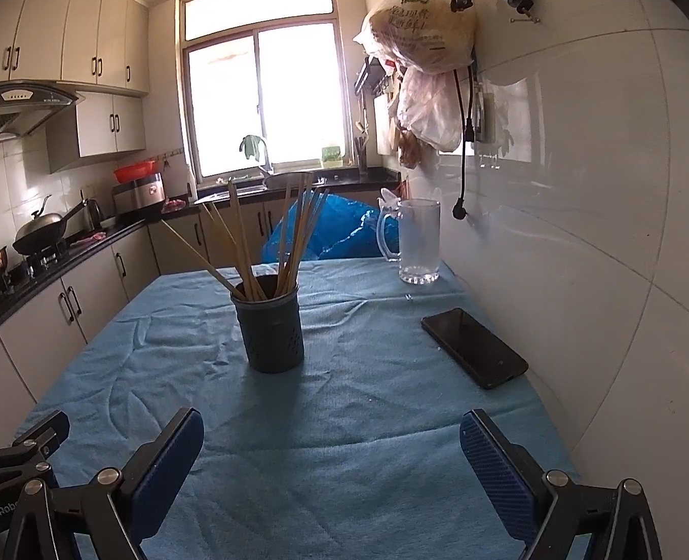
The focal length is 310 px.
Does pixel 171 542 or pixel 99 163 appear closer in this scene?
pixel 171 542

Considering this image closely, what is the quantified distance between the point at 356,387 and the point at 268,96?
85.38 inches

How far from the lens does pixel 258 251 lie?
1.648 metres

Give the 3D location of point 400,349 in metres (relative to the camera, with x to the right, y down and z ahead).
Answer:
(0.074, 0.090, 0.397)

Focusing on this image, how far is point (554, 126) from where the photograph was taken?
1.185 ft

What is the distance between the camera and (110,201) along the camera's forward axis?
1.721m

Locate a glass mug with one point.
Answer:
[416,241]

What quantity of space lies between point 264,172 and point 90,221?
3.840 feet

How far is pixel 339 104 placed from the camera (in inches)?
75.59

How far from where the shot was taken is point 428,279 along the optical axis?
58.4cm

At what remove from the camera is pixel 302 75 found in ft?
5.977

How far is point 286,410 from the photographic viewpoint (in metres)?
0.306

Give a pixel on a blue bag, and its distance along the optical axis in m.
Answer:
(332, 228), 0.968 m

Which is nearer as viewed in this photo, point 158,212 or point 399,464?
point 399,464

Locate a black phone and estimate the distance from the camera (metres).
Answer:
(474, 347), 0.374 metres

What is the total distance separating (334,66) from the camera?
5.911ft

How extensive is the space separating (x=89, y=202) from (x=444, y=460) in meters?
2.175

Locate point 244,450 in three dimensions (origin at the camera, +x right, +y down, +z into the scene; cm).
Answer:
(-9.5, 16.1, 25.4)

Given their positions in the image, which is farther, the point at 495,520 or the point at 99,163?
the point at 99,163

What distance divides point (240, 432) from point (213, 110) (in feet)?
7.540
